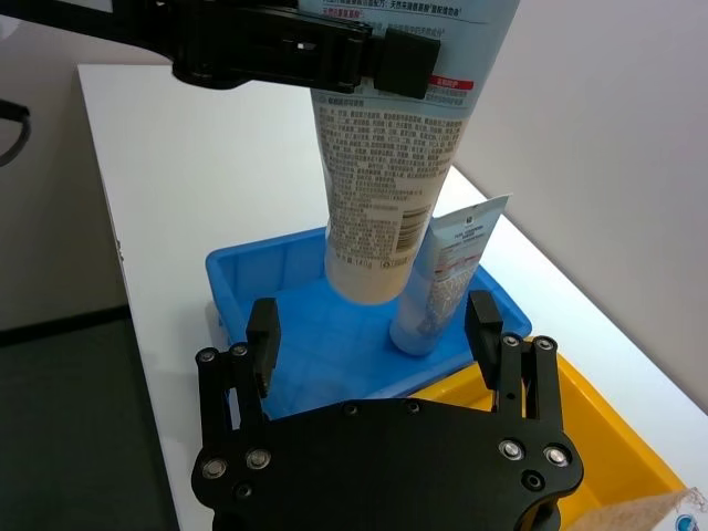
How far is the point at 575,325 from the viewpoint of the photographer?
51.9cm

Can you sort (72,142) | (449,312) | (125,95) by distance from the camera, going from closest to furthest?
(449,312) → (125,95) → (72,142)

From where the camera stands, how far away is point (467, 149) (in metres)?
0.730

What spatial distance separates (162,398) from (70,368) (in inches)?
33.46

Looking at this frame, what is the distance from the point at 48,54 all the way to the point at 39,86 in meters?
0.057

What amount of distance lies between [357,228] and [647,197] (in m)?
0.454

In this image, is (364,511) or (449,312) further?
(449,312)

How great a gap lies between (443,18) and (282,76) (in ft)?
0.152

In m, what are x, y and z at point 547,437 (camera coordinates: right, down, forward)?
(0.048, 0.043, 0.108)

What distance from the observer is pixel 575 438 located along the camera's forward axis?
1.152 ft

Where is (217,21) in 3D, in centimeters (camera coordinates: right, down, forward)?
(-3.4, -6.0, 10.6)

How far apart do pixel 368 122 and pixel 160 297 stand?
0.342 m

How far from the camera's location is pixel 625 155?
19.64 inches

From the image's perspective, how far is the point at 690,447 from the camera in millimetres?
416

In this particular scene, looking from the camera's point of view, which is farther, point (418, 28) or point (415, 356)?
point (415, 356)

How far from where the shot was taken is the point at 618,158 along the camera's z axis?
507 millimetres

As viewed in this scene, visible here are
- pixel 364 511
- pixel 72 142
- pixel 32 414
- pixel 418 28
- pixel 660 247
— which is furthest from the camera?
pixel 32 414

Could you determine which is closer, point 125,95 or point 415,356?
point 415,356

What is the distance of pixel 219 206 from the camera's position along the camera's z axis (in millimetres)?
517

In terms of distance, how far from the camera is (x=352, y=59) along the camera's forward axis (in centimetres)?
11.5

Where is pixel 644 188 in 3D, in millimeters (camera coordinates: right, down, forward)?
(327, -86, 488)

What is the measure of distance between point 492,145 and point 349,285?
54.6cm

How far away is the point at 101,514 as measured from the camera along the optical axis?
83.0cm
